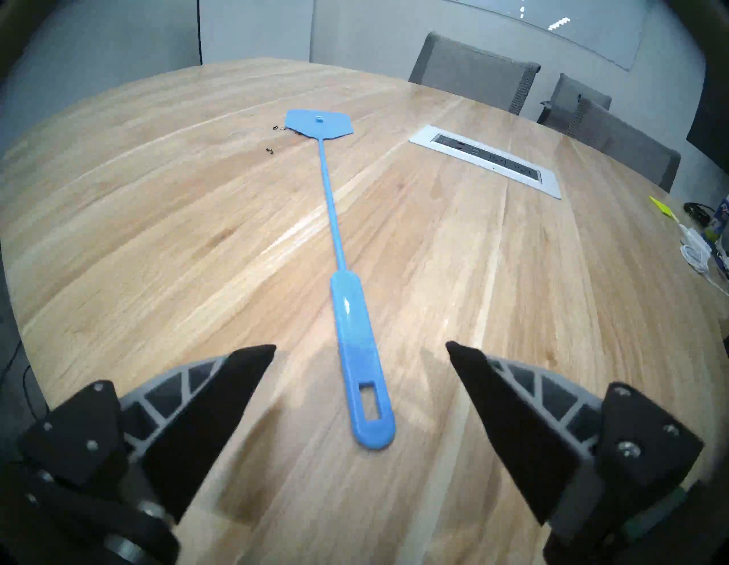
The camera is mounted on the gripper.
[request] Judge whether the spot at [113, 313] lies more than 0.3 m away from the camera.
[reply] No.
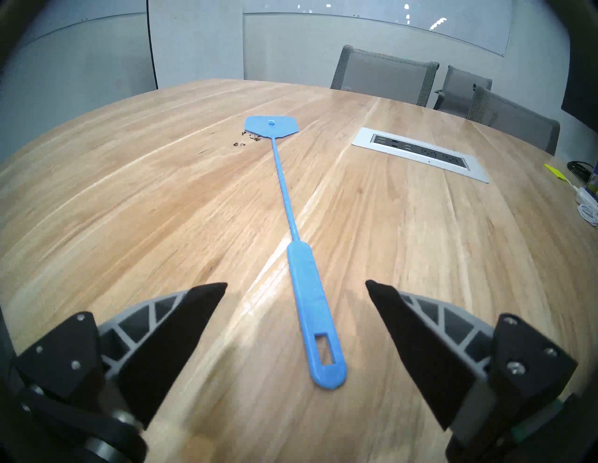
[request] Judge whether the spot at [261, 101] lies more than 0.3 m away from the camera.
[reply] Yes.
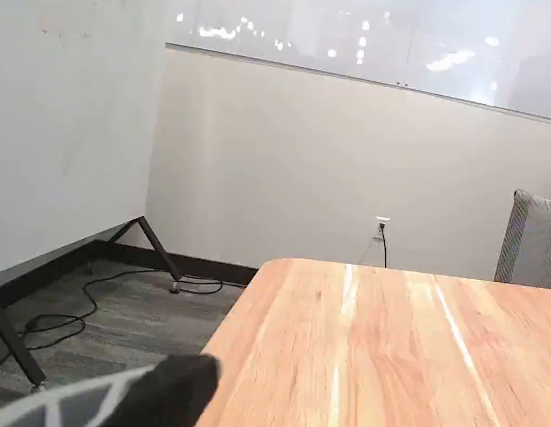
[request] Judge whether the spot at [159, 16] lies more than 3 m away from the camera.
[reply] No.
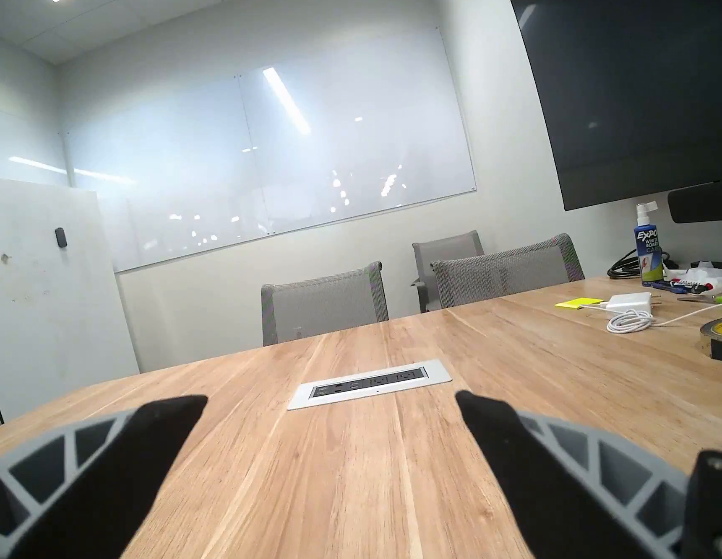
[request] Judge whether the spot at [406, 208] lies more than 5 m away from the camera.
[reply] No.
